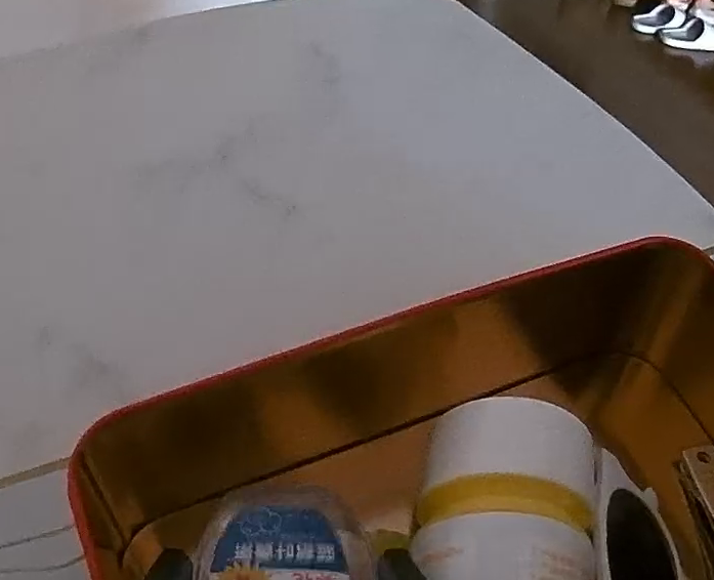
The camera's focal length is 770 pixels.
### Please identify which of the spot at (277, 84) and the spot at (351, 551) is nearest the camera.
The spot at (351, 551).

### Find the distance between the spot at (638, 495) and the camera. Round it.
19cm.

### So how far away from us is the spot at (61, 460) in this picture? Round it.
23cm.

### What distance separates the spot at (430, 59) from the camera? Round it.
40cm.

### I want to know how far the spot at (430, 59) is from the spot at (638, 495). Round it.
28cm.

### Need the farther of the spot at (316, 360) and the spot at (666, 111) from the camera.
The spot at (666, 111).

